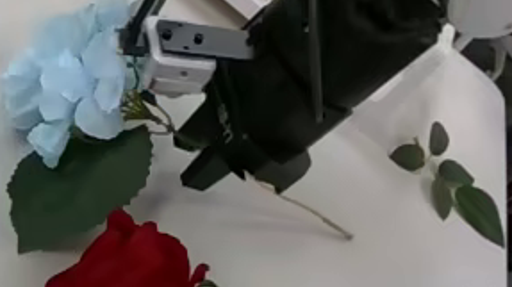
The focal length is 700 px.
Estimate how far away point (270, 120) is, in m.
0.431
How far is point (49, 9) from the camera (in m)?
0.586
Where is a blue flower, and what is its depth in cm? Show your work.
Pixel: (72, 81)
Opposite edges: (50, 20), (109, 138)
Size in pixels = sqrt((109 - 50)^2 + (138 - 20)^2) = 132 px
True size ≈ 8.5 cm
Distance from the camera = focal length * true size / size in pixels = 700 * 8.5 / 132 = 45.1 cm
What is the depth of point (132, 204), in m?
0.479
